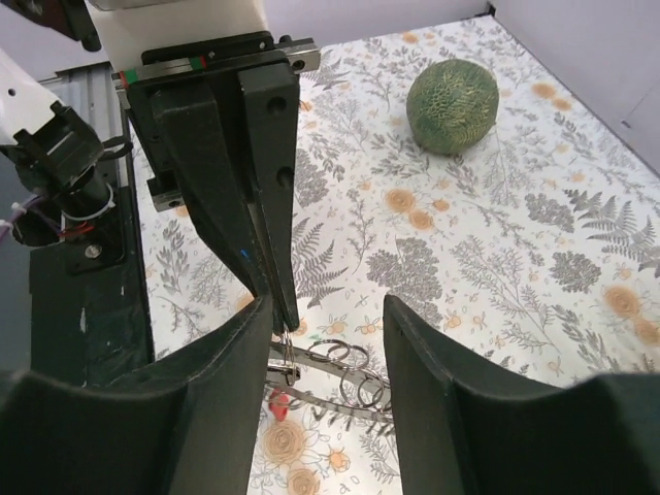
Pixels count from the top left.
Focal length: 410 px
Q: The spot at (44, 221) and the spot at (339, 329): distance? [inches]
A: about 16.2 in
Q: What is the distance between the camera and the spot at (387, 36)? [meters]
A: about 0.754 m
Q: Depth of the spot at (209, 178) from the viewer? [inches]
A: about 6.3 in
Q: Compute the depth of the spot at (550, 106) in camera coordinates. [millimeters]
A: about 652 mm
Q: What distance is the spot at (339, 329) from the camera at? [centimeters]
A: about 44.7 cm
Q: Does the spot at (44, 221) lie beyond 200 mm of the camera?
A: yep
